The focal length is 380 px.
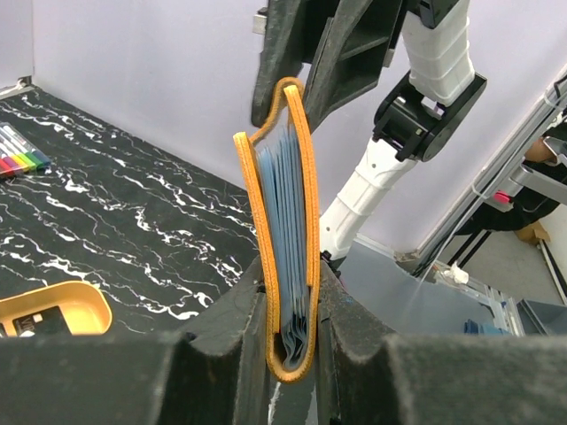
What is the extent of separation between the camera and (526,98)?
691 mm

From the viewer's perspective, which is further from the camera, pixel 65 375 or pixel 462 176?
pixel 462 176

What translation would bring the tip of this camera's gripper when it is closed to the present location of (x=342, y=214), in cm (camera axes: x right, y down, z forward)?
(8.5, -1.6, 42.3)

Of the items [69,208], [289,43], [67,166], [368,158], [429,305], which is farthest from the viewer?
[429,305]

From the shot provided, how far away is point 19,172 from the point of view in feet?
2.284

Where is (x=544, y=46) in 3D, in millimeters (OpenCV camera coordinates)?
(454, -289, 643)

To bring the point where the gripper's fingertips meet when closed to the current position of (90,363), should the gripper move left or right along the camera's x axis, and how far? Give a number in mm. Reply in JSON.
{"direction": "left", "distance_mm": 20}

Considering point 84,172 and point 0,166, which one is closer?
point 0,166

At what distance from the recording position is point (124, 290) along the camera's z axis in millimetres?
597

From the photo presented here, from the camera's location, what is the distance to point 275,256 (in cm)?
10.7

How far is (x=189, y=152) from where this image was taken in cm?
93.0

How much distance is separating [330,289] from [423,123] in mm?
443

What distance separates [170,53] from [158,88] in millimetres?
90

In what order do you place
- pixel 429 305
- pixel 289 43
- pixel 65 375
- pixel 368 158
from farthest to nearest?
pixel 429 305 → pixel 368 158 → pixel 289 43 → pixel 65 375

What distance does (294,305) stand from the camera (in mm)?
109

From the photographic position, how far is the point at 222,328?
0.077 metres

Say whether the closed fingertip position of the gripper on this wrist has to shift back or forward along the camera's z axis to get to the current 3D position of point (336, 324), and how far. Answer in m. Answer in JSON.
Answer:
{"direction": "back", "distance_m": 0.070}

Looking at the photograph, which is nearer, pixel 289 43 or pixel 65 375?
pixel 65 375

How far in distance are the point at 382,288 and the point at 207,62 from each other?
606mm

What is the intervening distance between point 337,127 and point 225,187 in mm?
287

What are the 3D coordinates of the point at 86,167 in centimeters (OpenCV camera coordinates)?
(-39.3, -8.9, 77.8)

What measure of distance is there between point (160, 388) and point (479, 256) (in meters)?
3.144

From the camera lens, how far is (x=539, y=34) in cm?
63.7

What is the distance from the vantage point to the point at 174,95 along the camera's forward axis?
0.871 m

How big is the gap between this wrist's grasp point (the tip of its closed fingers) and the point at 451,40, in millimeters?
339

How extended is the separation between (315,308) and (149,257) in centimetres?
61.5

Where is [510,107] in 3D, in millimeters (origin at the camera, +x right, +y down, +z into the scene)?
(432, -199, 706)
